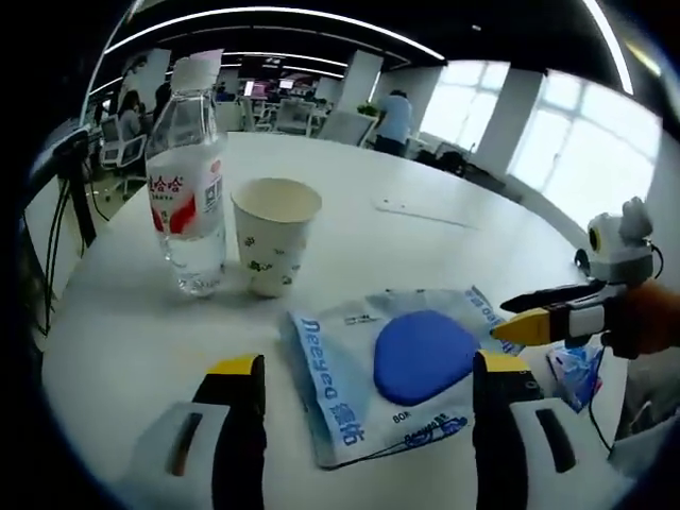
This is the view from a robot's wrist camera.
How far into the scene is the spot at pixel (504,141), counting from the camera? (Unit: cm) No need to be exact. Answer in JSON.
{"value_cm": 223}

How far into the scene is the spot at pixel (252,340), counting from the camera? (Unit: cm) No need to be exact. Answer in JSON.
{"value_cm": 14}

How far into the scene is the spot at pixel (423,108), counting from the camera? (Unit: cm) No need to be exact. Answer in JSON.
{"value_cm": 369}

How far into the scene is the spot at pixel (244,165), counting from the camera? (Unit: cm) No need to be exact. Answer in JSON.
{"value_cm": 40}

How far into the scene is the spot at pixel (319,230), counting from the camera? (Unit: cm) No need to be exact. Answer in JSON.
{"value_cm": 28}

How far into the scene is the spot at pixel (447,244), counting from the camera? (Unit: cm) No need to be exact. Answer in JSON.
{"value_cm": 36}

